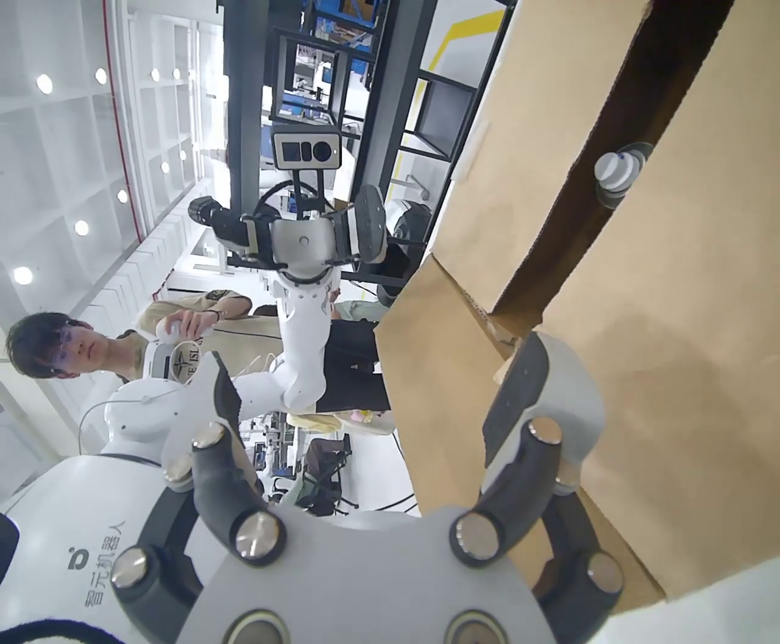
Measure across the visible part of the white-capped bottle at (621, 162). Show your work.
True size ≈ 3.7 cm
Edges: (598, 198), (635, 143)
Size in pixels = √((635 − 598)² + (198 − 143)²) = 66 px
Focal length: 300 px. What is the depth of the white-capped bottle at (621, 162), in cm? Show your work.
Depth = focal length × true size / size in pixels = 300 × 3.7 / 66 = 16.8 cm
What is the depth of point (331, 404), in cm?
99.3
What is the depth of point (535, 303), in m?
0.234
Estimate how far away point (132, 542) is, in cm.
28.1
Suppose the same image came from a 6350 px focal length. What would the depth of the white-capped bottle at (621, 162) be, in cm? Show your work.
Depth = focal length × true size / size in pixels = 6350 × 3.7 / 66 = 356.0 cm
